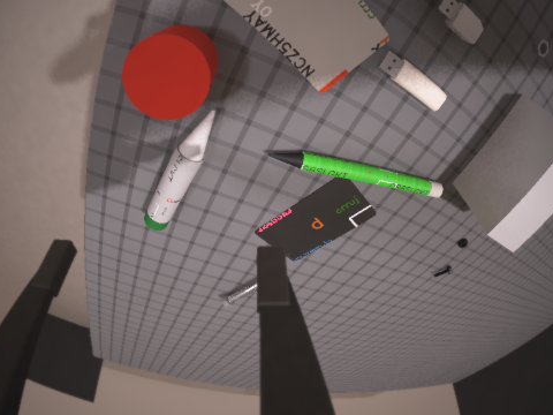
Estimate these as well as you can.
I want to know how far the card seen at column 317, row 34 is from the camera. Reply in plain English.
From where the picture was taken, the card seen at column 317, row 34 is about 0.139 meters away.
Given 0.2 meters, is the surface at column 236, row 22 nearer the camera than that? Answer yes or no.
yes
